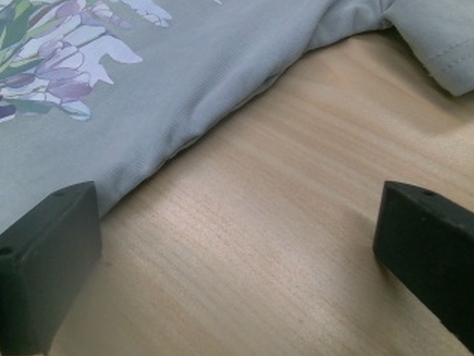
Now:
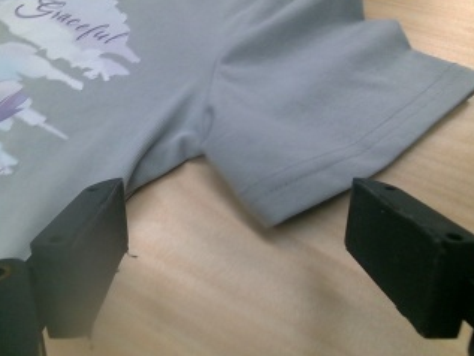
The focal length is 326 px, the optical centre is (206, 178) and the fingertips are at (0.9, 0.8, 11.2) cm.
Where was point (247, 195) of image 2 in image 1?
[445, 56]
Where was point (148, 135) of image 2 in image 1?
[321, 1]
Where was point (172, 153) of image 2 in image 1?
[345, 21]
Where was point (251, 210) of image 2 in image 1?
[445, 73]
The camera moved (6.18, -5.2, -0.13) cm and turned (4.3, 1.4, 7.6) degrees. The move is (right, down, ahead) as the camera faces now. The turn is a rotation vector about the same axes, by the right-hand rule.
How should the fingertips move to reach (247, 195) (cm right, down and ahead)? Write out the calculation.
In image 1: (445, 56)
Lens distortion: small
Corrected for the turn = (445, 56) rotated by (-4.3, -1.4, -7.6) degrees = (411, 57)
Disparity in x = 411 - 247 = 164 px
Pixels from centre = 411 - 206 = 205 px
Depth = (focal length * move right - pixels from centre * move ahead) / disparity = (326 * 6.18 - 205 * (-0.13)) / 164 = (2014.68 - (-26.65)) / 164 = 2041.33 / 164 = 12.4 cm
Right of the camera = (x - centre x) * depth / focal length = (247 - 206) * 12.4 / 326 = 1.6 cm
Down from the camera = (y - centre y) * depth / focal length = (195 - 178) * 12.4 / 326 = 0.6 cm
Offset = (right, down, depth) - fingertips = (1.6, 0.6, 12.4) - (0.9, 0.8, 11.2) = (0.7, -0.2, 1.2) cm
Between the fingers? maybe
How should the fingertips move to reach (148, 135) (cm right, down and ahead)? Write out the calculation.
In image 1: (321, 1)
Lens distortion: small
Corrected for the turn = (321, 1) rotated by (-4.3, -1.4, -7.6) degrees = (286, 20)
Disparity in x = 286 - 148 = 138 px
Pixels from centre = 286 - 206 = 80 px
Depth = (focal length * move right - pixels from centre * move ahead) / disparity = (326 * 6.18 - 80 * (-0.13)) / 138 = (2014.68 - (-10.4)) / 138 = 2025.08 / 138 = 14.7 cm
Right of the camera = (x - centre x) * depth / focal length = (148 - 206) * 14.7 / 326 = -2.6 cm
Down from the camera = (y - centre y) * depth / focal length = (135 - 178) * 14.7 / 326 = -1.9 cm
Offset = (right, down, depth) - fingertips = (-2.6, -1.9, 14.7) - (0.9, 0.8, 11.2) = (-3.5, -2.7, 3.5) cm
Between the fingers? no
